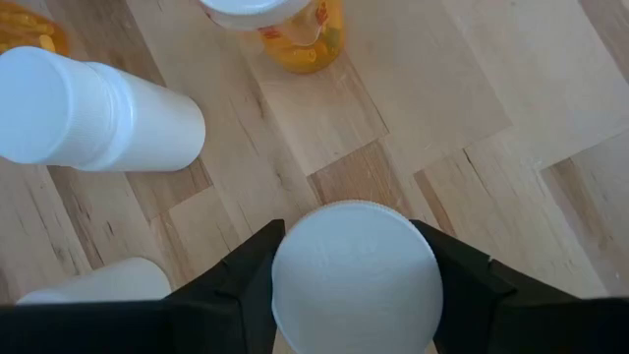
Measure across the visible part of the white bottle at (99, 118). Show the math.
Physical size ≈ 3.8 cm
Opposite edges: (93, 171), (106, 65)
Size in the image = √((106 − 93)² + (171 − 65)²) = 107 px
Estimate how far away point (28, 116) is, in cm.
9.5
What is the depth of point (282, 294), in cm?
8.1
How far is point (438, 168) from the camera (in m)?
0.140
